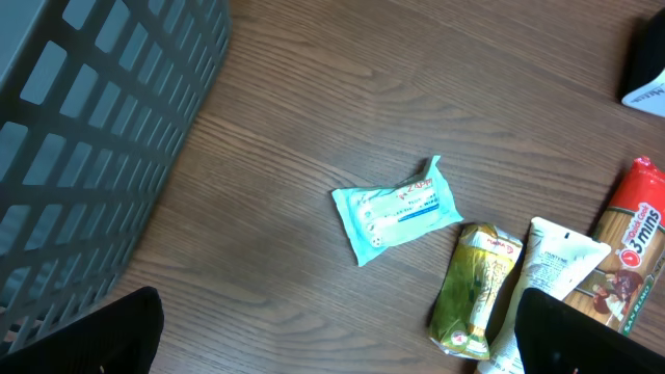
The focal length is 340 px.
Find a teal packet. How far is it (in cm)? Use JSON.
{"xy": [393, 214], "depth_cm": 35.0}
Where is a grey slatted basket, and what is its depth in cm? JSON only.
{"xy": [111, 61], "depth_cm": 17.6}
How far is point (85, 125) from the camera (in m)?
0.176
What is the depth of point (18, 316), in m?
0.192
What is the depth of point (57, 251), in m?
0.203
